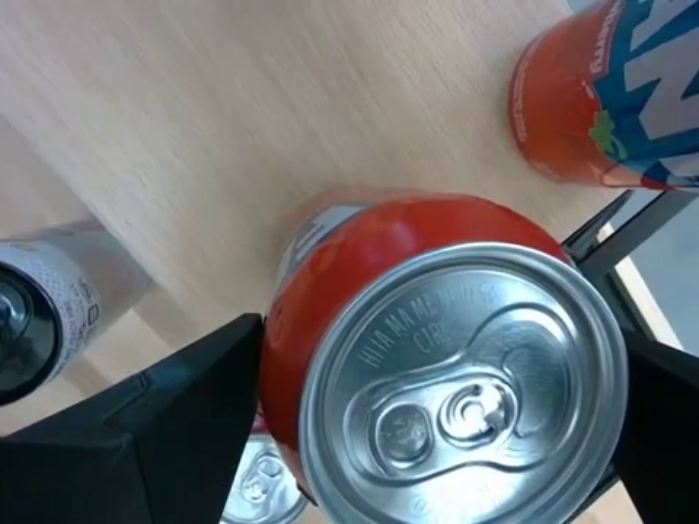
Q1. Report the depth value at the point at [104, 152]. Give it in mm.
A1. 174

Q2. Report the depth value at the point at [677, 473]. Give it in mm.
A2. 70

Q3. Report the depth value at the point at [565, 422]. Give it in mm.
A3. 83

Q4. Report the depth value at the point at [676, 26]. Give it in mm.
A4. 98

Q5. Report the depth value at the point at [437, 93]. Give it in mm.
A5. 186

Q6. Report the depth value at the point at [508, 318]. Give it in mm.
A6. 80

